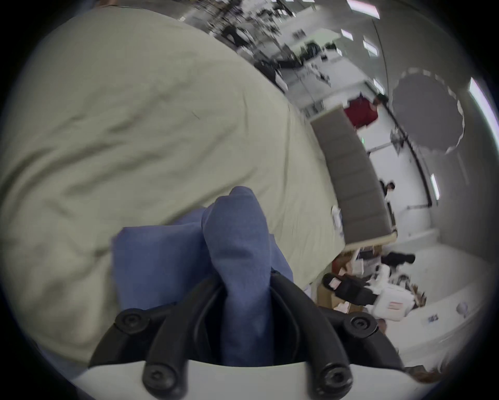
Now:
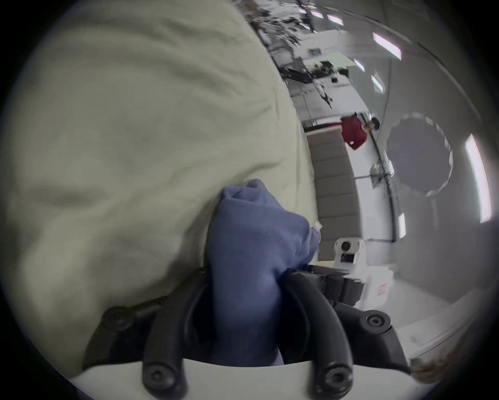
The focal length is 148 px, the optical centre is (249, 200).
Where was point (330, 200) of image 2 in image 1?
[348, 181]
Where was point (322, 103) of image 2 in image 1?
[321, 84]
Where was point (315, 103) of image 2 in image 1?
[315, 84]
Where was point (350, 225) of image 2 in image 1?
[374, 201]
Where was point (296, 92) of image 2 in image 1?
[292, 80]
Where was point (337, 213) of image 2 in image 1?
[357, 193]
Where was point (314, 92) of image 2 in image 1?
[310, 75]
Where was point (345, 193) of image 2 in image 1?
[361, 171]
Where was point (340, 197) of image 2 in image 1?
[357, 176]
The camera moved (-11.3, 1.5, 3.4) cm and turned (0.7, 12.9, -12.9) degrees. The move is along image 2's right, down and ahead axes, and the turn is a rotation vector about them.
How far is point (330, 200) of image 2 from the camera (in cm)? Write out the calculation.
Match in image 1: (348, 181)
Lens distortion: too large to triangulate
Estimated depth ≈ 102.0 cm
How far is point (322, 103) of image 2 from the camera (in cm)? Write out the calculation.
Match in image 1: (321, 84)
Lens distortion: too large to triangulate
Estimated depth ≈ 237.8 cm
